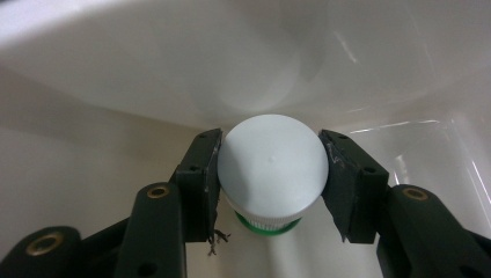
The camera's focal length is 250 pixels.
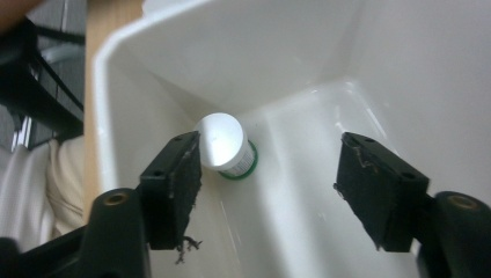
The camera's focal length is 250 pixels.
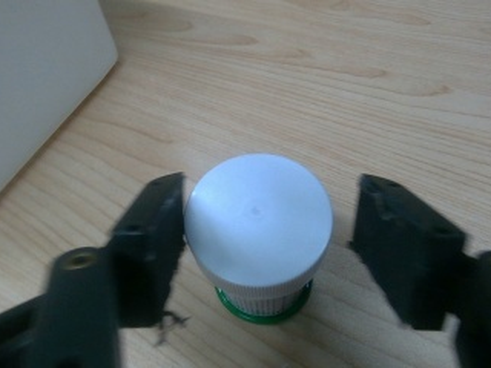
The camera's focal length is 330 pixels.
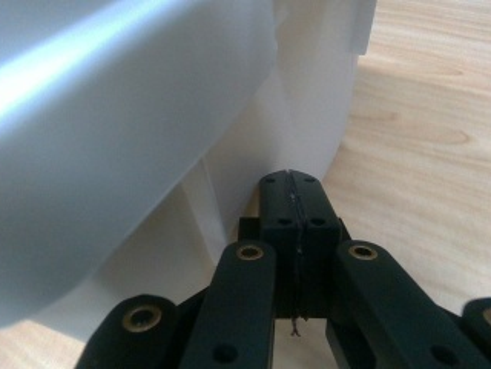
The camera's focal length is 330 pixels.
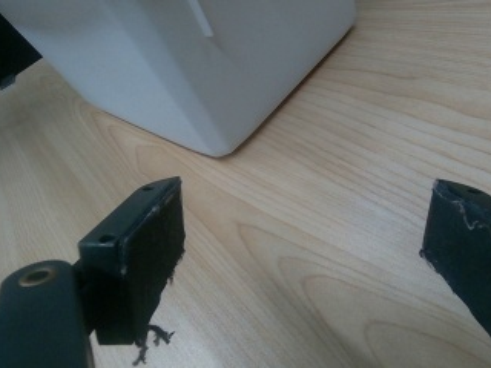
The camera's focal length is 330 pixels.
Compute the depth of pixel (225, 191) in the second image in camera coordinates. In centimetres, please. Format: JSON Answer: {"estimate_cm": 22.3}
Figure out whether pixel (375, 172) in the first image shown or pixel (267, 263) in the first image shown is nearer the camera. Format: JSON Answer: {"estimate": "pixel (375, 172) in the first image shown"}
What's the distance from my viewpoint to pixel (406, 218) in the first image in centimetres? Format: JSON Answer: {"estimate_cm": 5.8}
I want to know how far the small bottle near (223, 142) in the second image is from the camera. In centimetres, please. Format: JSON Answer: {"estimate_cm": 17.8}
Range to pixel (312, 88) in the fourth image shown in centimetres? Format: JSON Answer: {"estimate_cm": 13.2}
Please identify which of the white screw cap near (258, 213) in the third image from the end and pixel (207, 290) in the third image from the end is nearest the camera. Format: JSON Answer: {"estimate": "white screw cap near (258, 213) in the third image from the end"}
